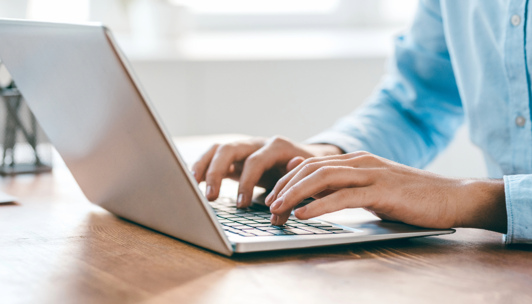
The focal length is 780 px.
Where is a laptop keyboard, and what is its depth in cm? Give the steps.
Pixel: (262, 222)
Opposite edges: (214, 212), (351, 231)
Apparent size = √((351 − 214)² + (231 − 212)²) = 138 px
True size ≈ 13.1 cm
Depth = focal length × true size / apparent size = 780 × 13.1 / 138 = 74.0 cm
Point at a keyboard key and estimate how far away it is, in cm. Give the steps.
Pixel: (257, 232)
Opposite edges: (242, 230), (272, 234)
Apparent size = √((272 − 242)² + (234 − 230)²) = 30 px
True size ≈ 2.7 cm
Depth = focal length × true size / apparent size = 780 × 2.7 / 30 = 70.2 cm
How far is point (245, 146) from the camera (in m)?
0.925
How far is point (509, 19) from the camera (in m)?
0.966
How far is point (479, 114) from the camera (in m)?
1.051
